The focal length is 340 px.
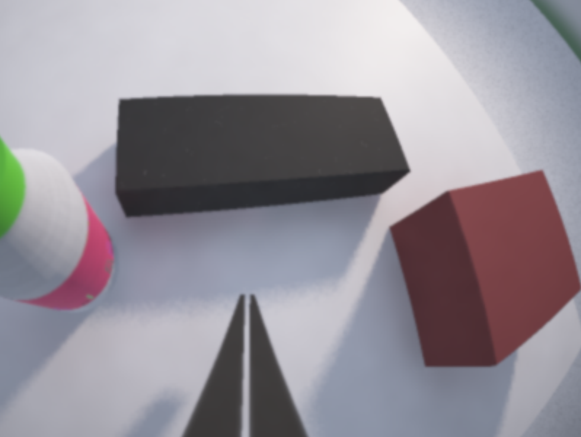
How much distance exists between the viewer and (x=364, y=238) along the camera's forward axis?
0.654 feet

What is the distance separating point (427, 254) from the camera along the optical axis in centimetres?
17.6

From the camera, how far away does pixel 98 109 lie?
0.568 feet

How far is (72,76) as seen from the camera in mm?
174

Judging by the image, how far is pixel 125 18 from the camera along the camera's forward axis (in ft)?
0.663

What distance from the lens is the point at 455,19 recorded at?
5.453 ft

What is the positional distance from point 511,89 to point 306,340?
205.4 centimetres

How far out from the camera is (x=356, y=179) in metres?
0.175

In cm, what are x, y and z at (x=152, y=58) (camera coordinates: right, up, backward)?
(-9.4, 10.8, -19.7)

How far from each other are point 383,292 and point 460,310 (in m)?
0.049

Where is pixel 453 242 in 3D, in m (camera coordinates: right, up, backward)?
(0.082, -0.014, -0.156)

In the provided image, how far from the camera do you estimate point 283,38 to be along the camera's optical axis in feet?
0.782
